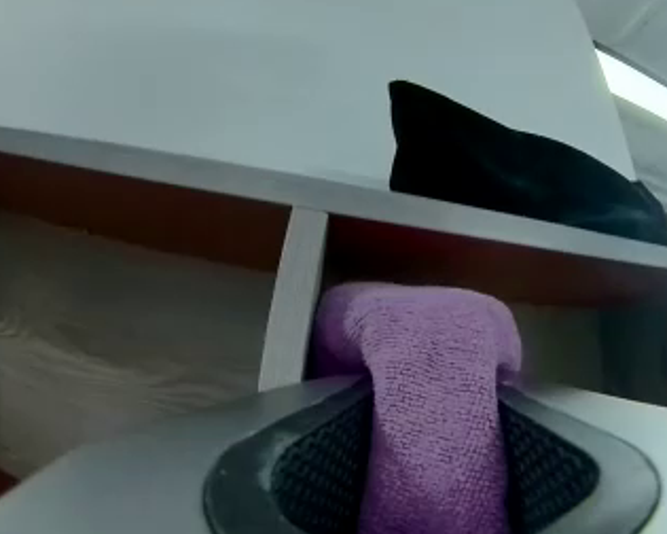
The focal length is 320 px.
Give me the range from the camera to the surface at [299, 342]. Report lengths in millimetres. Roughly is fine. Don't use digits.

one hundred four millimetres

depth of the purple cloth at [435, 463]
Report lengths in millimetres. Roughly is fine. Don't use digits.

seventy-seven millimetres

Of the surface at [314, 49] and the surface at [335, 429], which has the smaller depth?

the surface at [335, 429]

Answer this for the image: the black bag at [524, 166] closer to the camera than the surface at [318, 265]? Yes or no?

no

